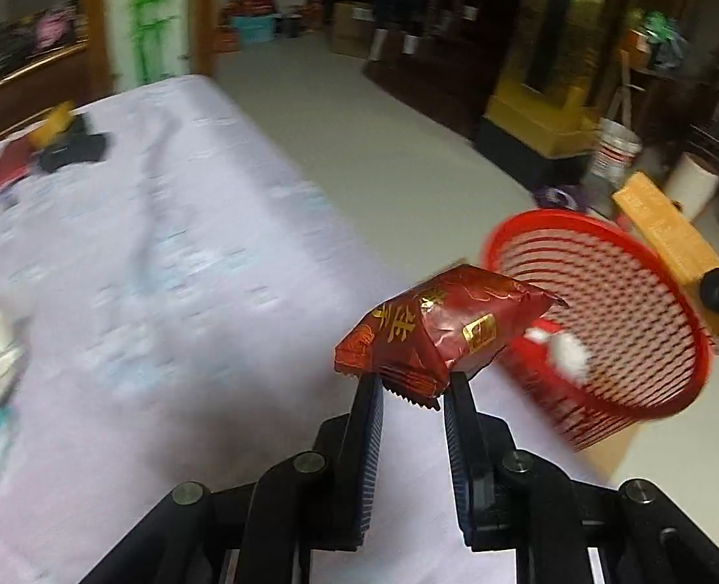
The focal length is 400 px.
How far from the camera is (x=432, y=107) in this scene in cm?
232.4

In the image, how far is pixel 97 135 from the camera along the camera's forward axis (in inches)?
15.79

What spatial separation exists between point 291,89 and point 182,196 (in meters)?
2.515

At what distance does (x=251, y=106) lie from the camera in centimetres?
229.3

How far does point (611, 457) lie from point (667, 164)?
10.343 ft

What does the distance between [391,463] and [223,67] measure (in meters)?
3.465

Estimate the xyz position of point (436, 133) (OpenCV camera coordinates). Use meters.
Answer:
(0.426, -0.910, 2.161)

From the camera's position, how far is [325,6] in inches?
142.45

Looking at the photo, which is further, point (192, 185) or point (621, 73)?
point (621, 73)

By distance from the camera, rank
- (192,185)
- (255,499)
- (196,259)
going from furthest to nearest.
(192,185) → (196,259) → (255,499)

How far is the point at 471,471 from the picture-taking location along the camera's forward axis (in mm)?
75

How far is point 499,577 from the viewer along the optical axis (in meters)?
0.153

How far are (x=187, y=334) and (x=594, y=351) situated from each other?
37.9 cm

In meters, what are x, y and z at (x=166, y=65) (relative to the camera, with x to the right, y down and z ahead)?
(-0.521, -0.572, 0.837)

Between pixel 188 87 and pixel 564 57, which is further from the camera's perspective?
pixel 564 57

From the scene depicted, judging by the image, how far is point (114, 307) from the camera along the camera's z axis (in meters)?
0.260

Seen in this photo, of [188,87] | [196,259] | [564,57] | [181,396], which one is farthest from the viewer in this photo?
[564,57]

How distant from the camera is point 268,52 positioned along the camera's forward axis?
10.217ft

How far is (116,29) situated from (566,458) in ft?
3.705

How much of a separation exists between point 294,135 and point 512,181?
1172 millimetres

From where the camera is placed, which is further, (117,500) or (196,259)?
(196,259)

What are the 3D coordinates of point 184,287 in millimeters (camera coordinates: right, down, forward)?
(-130, -3, 277)

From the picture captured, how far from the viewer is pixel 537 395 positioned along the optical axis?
236 mm
